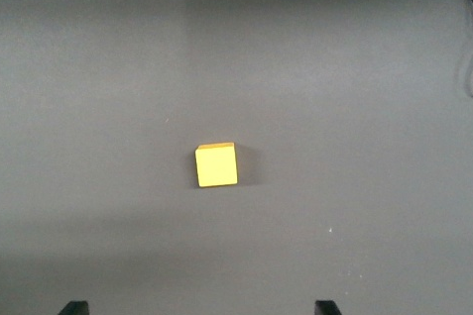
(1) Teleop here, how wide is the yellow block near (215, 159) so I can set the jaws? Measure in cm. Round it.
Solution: 5 centimetres
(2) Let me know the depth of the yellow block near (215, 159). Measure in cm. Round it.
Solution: 50 centimetres, roughly.
